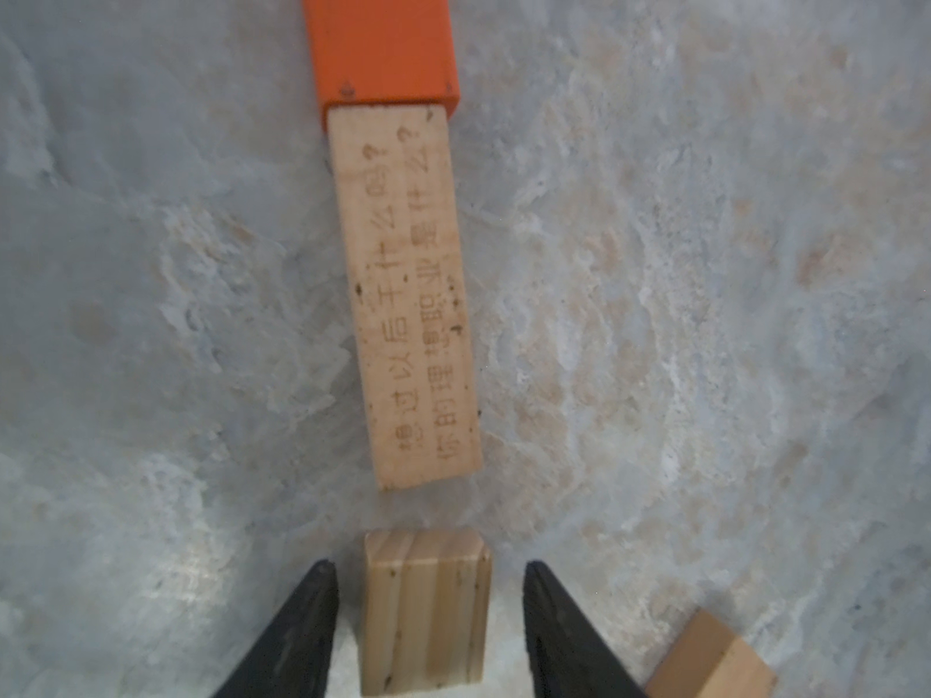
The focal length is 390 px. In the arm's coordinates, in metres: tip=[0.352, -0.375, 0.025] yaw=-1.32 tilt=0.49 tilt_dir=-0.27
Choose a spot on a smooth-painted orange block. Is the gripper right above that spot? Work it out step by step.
Smooth-painted orange block: pixel (379, 48)
Spot straight below the gripper: (432, 576)
Error right in the image ≈ -0.014 m
Error up in the image ≈ 0.108 m
Image right, in the arm's axes = (cos(yaw), sin(yaw)) = (cos(-1.32), sin(-1.32)) = (0.248, -0.969)
Image up, in the arm's axes = (-sin(yaw), cos(yaw)) = (0.969, 0.248)
Move = error right × image right + error up × image up = -0.014 × (0.248, -0.969) + 0.108 × (0.969, 0.248) = (0.101, 0.040) m
Target = tip + move = (0.352, -0.375) + (0.101, 0.040) = (0.453, -0.335) m
Length of the move = √(0.101² + 0.040²) = 0.109 m
Lined up (within 0.02 m)? 0.109 ≥ 0.02, so no
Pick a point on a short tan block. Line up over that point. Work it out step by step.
Short tan block: pixel (425, 616)
Spot straight below the gripper: (432, 576)
Error right in the image ≈ -0.003 m
Error up in the image ≈ -0.007 m
Image right, in the arm's axes = (cos(yaw), sin(yaw)) = (cos(-1.32), sin(-1.32)) = (0.248, -0.969)
Image up, in the arm's axes = (-sin(yaw), cos(yaw)) = (0.969, 0.248)
Move = error right × image right + error up × image up = -0.003 × (0.248, -0.969) + (-0.007) × (0.969, 0.248) = (-0.008, 0.001) m
Target = tip + move = (0.352, -0.375) + (-0.008, 0.001) = (0.344, -0.374) m
Length of the move = √((-0.008)² + 0.001²) = 0.008 m
Lined up before moving (within 0.02 m)? 0.008 < 0.02, so yes
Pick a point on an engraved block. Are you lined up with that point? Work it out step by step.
Engraved block: pixel (406, 296)
Spot straight below the gripper: (432, 576)
Error right in the image ≈ -0.008 m
Error up in the image ≈ 0.062 m
Image right, in the arm's axes = (cos(yaw), sin(yaw)) = (cos(-1.32), sin(-1.32)) = (0.248, -0.969)
Image up, in the arm's axes = (-sin(yaw), cos(yaw)) = (0.969, 0.248)
Move = error right × image right + error up × image up = -0.008 × (0.248, -0.969) + 0.062 × (0.969, 0.248) = (0.058, 0.023) m
Target = tip + move = (0.352, -0.375) + (0.058, 0.023) = (0.410, -0.352) m
Length of the move = √(0.058² + 0.023²) = 0.062 m
Lined up (within 0.02 m)? 0.062 ≥ 0.02, so no
